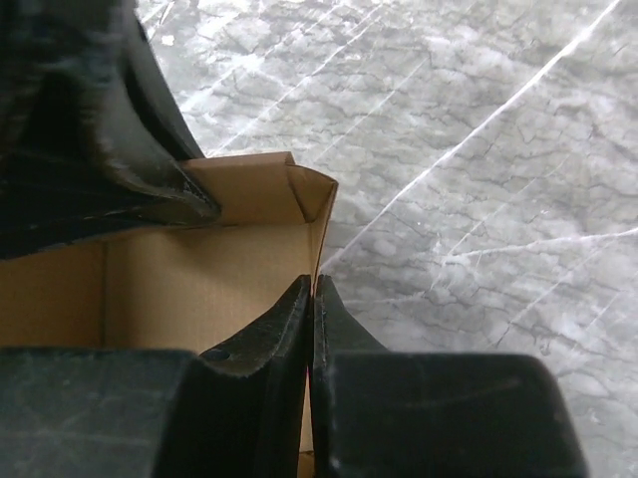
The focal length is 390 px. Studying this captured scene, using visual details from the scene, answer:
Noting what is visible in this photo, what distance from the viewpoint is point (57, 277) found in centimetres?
15.7

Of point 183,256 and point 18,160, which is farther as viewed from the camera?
point 183,256

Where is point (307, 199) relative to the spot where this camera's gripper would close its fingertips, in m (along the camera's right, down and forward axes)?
(-0.002, -0.033, 0.000)

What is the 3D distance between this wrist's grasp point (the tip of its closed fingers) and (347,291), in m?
0.031

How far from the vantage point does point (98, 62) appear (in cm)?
4.8

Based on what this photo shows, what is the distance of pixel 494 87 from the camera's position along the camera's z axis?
186 millimetres

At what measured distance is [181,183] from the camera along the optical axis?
0.114 metres

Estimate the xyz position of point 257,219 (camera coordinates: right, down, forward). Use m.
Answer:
(-0.030, -0.008, 0.172)

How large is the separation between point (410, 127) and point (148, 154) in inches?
5.08

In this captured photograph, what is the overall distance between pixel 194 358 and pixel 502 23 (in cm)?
21.8

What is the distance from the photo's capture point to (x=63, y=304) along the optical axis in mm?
159

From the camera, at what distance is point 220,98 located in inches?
7.59

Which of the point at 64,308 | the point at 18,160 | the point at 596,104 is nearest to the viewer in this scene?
the point at 18,160

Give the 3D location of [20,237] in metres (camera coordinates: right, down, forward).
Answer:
(-0.086, 0.000, 0.109)

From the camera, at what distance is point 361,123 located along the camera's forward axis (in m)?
0.187

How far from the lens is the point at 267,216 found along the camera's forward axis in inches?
6.60

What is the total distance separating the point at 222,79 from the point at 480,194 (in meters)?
0.137

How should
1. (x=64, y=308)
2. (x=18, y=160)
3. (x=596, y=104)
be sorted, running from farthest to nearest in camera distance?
1. (x=596, y=104)
2. (x=64, y=308)
3. (x=18, y=160)

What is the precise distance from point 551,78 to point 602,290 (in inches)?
4.00

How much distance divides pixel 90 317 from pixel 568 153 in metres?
0.230

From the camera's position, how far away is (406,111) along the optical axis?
187mm

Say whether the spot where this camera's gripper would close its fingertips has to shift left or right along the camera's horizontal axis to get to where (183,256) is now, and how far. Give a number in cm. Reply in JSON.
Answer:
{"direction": "left", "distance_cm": 6.0}

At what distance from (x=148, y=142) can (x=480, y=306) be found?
14.6 centimetres

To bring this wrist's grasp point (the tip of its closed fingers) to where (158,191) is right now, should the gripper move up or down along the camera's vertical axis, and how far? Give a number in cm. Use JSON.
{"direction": "up", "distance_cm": 3.0}

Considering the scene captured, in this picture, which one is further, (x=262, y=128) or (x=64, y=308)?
(x=262, y=128)

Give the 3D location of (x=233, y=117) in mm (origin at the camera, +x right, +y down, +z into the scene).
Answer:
(-45, -59, 191)
